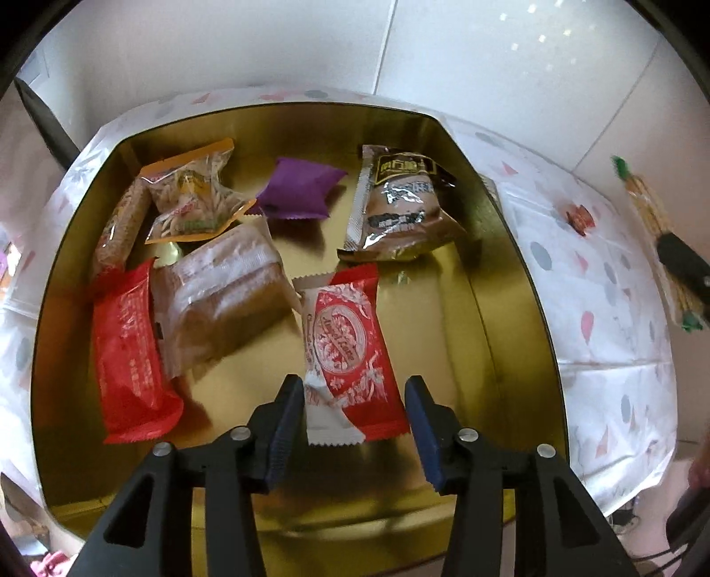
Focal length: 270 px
> Can you tell how far the gold tin at column 510, row 320 is from the camera?
~5.7 inches
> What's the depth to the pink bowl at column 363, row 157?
not in the image
> Does the photo show a red-and-white packet? Yes or no?
yes
